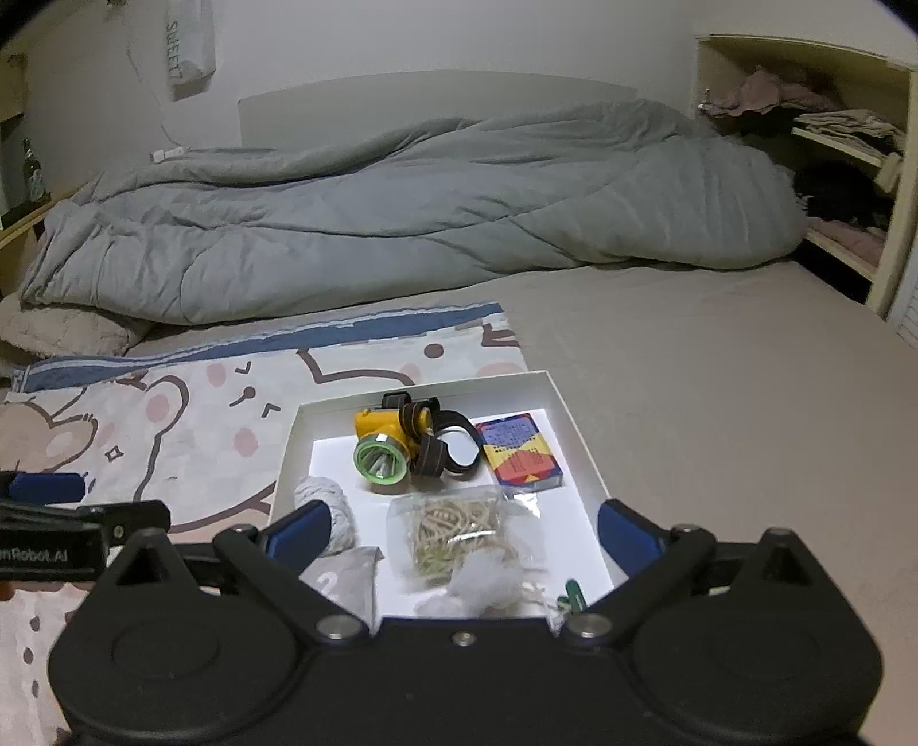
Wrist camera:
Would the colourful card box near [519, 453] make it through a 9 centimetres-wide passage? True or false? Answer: true
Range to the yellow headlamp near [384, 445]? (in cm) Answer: 35.8
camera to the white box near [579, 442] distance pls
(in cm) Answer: 36.6
